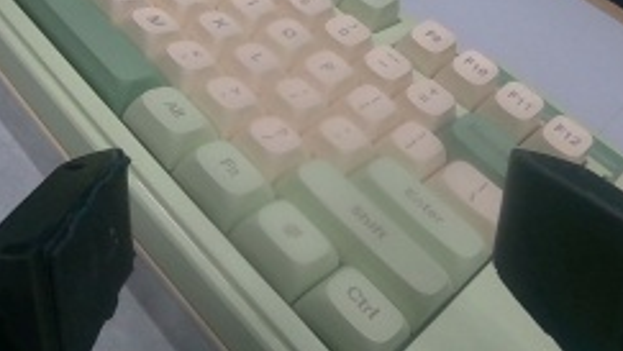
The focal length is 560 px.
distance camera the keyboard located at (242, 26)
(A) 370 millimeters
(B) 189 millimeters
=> (B) 189 millimeters
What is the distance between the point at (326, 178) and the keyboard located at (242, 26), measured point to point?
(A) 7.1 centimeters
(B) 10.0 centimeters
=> (A) 7.1 centimeters
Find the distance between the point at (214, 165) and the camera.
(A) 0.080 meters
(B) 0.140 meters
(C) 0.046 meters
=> (B) 0.140 meters
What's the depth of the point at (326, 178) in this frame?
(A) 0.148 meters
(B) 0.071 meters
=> (A) 0.148 meters
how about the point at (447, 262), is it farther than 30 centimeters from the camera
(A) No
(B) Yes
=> (A) No
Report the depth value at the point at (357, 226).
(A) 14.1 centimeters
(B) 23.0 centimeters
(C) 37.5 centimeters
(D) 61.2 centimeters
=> (A) 14.1 centimeters
